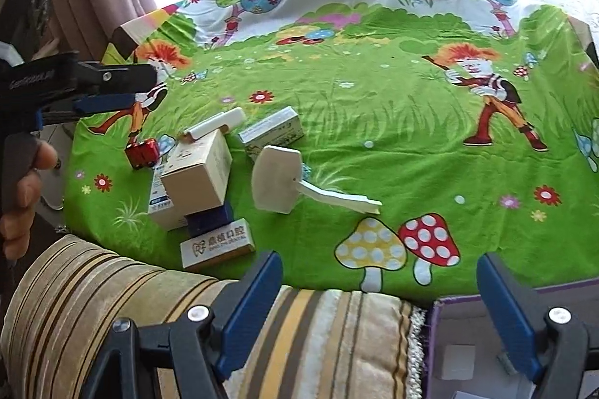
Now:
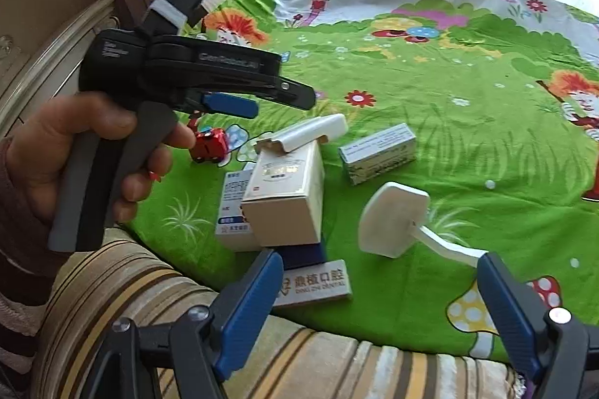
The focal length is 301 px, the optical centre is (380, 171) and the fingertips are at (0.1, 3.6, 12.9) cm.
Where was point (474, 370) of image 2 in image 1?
[358, 297]
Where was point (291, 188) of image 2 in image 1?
[194, 160]
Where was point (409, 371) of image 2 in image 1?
[293, 299]
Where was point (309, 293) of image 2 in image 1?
[219, 248]
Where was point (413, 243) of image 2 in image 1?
[301, 199]
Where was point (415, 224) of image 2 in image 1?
[295, 179]
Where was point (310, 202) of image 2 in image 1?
[209, 170]
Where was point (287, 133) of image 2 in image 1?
[196, 126]
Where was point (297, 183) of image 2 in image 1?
[198, 156]
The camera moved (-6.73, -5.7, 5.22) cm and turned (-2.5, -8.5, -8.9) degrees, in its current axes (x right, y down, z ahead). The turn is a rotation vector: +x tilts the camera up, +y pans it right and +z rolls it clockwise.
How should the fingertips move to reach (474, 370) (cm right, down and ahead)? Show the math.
Same point in image 1: (358, 297)
Lens distortion: too large to triangulate
Depth ≈ 18.0 cm
Right of the camera ≈ 7.0 cm
Down from the camera ≈ 14.8 cm
Offset = (right, down, depth) - fingertips = (7.0, 14.8, 18.0) - (0.1, 3.6, 12.9) = (6.9, 11.2, 5.1) cm
Is that point where the fingertips would close? no
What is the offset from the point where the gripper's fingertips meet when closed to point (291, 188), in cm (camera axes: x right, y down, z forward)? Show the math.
Same point in image 1: (194, 160)
Lens distortion: too large to triangulate
Depth ≈ 21.0 cm
Right of the camera ≈ -6.4 cm
Down from the camera ≈ 1.2 cm
Offset = (right, down, depth) - fingertips = (-6.4, 1.2, 21.0) - (0.1, 3.6, 12.9) = (-6.5, -2.4, 8.1) cm
Is that point where the fingertips would close? no
